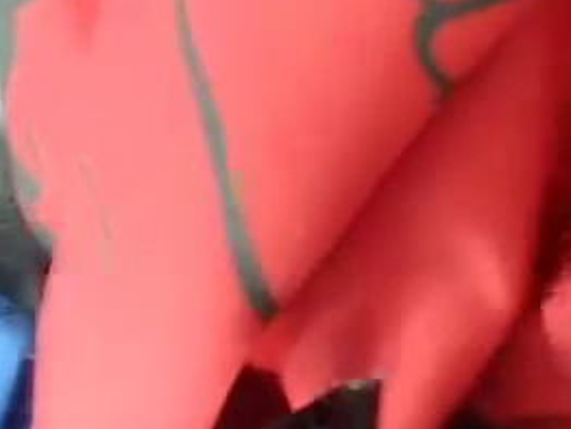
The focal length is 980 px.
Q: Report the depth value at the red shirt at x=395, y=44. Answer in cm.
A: Looks like 9.3 cm.
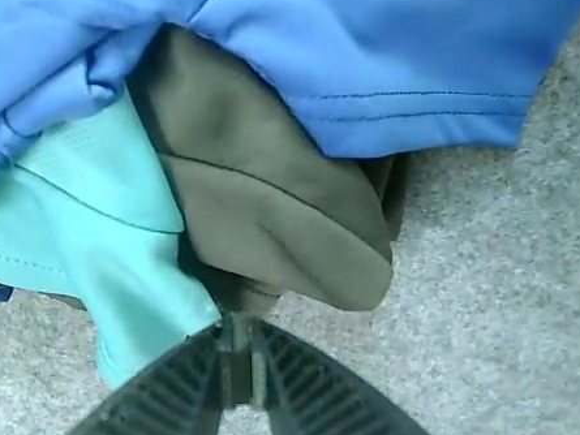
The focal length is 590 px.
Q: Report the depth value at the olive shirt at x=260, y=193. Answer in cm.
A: Looks like 15.3 cm.
